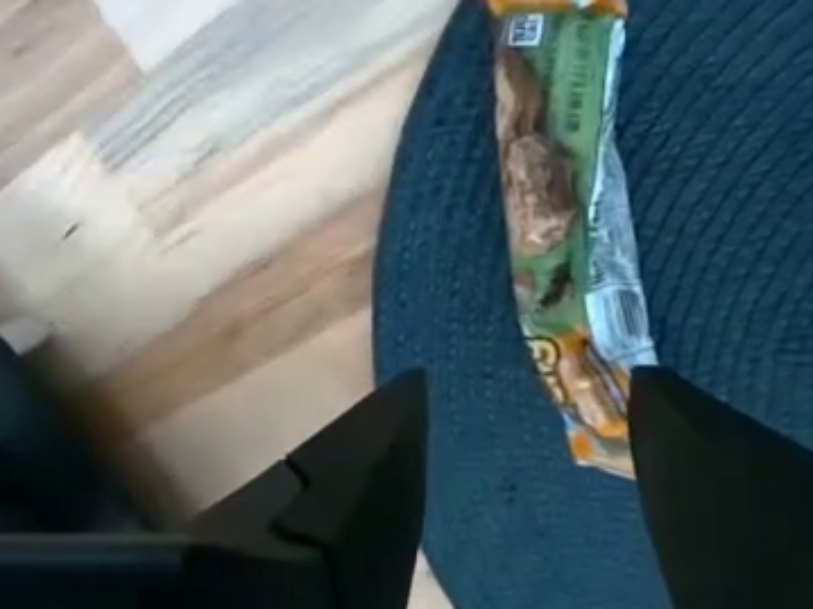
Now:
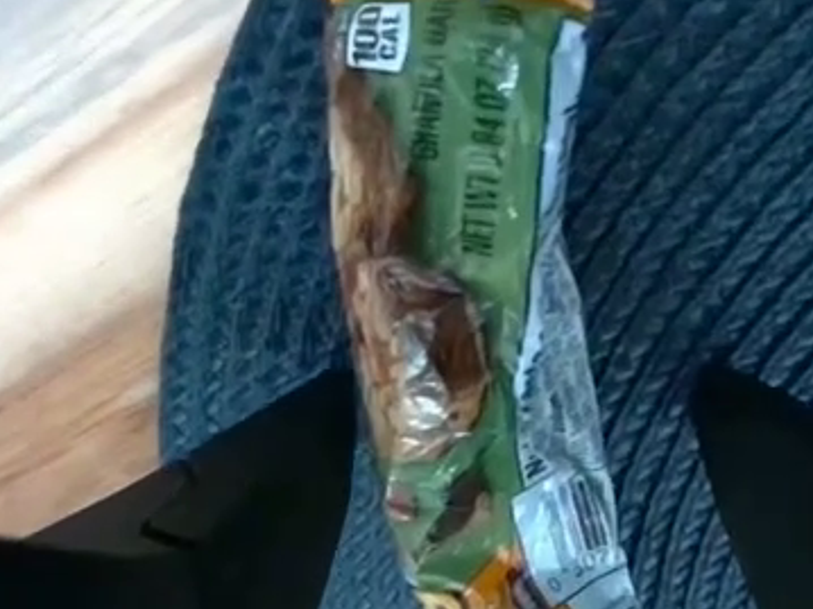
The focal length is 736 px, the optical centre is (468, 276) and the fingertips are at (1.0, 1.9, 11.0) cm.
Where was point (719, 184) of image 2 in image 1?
[702, 114]
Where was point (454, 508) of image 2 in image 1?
[554, 286]
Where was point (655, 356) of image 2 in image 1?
[668, 221]
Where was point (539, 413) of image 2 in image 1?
[601, 239]
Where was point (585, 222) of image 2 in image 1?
[628, 138]
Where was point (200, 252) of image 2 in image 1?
[411, 155]
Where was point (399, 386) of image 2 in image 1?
[529, 207]
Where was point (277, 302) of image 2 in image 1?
[451, 186]
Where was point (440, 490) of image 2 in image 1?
[547, 272]
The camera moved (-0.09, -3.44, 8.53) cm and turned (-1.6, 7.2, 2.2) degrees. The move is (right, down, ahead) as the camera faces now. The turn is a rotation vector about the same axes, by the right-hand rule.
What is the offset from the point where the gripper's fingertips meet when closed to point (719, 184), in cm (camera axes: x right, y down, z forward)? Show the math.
Match in image 1: (702, 114)
Lens distortion: small
Without the rotation = (702, 114) rotated by (1.6, -7.2, -2.2) degrees = (598, 91)
Shift in x = 598 - 719 = -121 px
Pixels from centre = 598 - 468 = 130 px
Depth = (focal length · move right - pixels from centre · move ahead) / shift = (736 · (-0.09) - 130 · 8.53) / (-121) = (-66.24 - 1108.9) / (-121) = -1175.14 / (-121) = 9.7 cm
Right of the camera = (x - centre x) · depth / focal length = (719 - 468) · 9.7 / 736 = 3.3 cm
Down from the camera = (y - centre y) · depth / focal length = (184 - 276) · 9.7 / 736 = -1.2 cm
Offset = (right, down, depth) - fingertips = (3.3, -1.2, 9.7) - (1.0, 1.9, 11.0) = (2.3, -3.1, -1.3) cm
Is that point where the fingertips would close? no
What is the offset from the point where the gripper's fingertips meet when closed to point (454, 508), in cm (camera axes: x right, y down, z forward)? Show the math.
Match in image 1: (554, 286)
Lens distortion: small
Without the rotation = (554, 286) rotated by (1.6, -7.2, -2.2) degrees = (461, 264)
Shift in y = 264 - 508 = -244 px
Pixels from centre = 264 - 276 = -12 px
Depth = (focal length · move down - pixels from centre · move ahead) / shift = (736 · (-3.44) - (-12) · 8.53) / (-244) = (-2531.84 - (-102.36)) / (-244) = -2429.48 / (-244) = 10.0 cm
Right of the camera = (x - centre x) · depth / focal length = (454 - 468) · 10.0 / 736 = -0.2 cm
Down from the camera = (y - centre y) · depth / focal length = (508 - 276) · 10.0 / 736 = 3.2 cm
Offset = (right, down, depth) - fingertips = (-0.2, 3.2, 10.0) - (1.0, 1.9, 11.0) = (-1.2, 1.3, -1.0) cm
Is that point where the fingertips would close? yes
